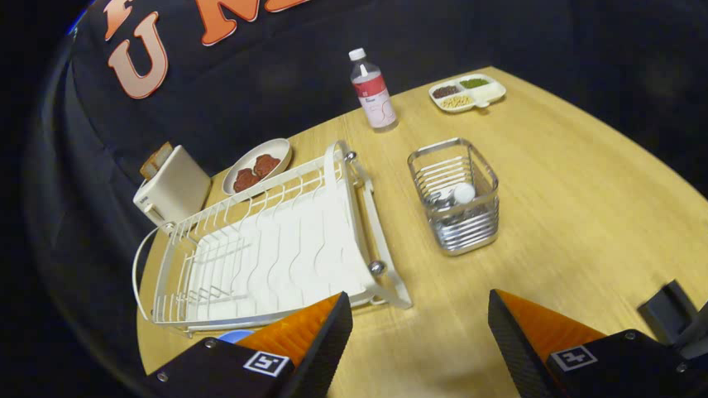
- Give a pixel on the worktop, and its distance along the optical axis in millimetres.
- (581, 227), 212 mm
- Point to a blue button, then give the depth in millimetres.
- This image doesn't seem to have a blue button in it.
- Where in the image do you see the white dish rack, and how far from the camera (in millimetres)?
- (275, 251), 403 mm
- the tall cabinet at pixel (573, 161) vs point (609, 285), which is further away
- I don't see a tall cabinet.
